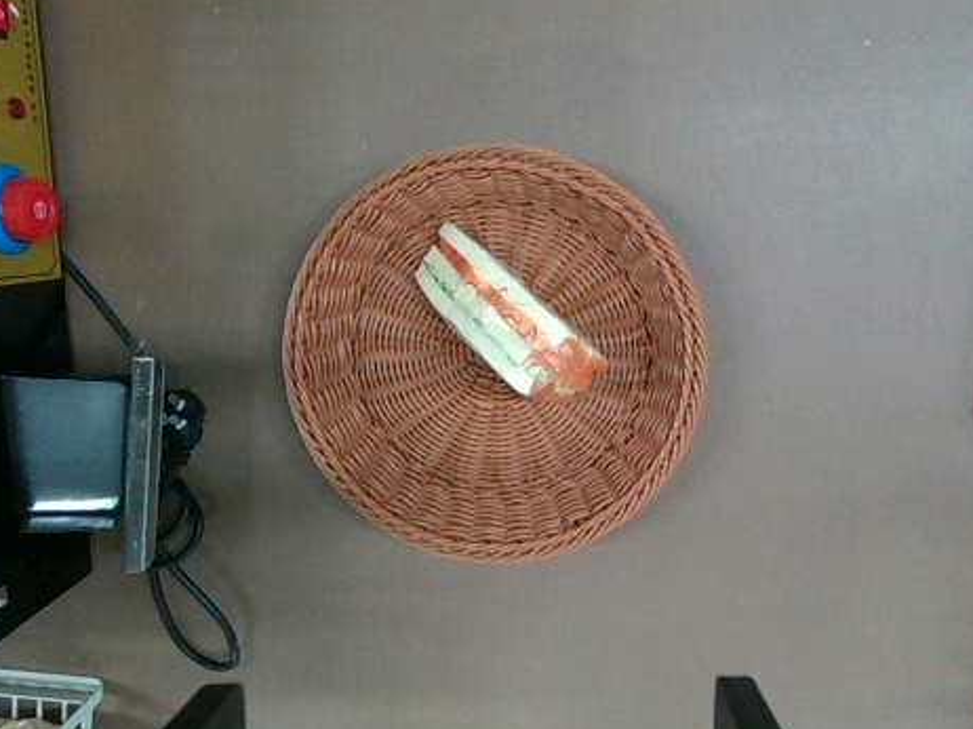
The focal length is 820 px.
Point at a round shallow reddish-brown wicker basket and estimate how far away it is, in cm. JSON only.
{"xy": [371, 458], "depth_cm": 60.1}
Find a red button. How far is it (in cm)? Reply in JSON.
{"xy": [32, 209], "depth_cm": 53.8}
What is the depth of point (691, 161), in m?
0.603
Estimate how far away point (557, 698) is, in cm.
66.9
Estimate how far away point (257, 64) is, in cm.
58.6
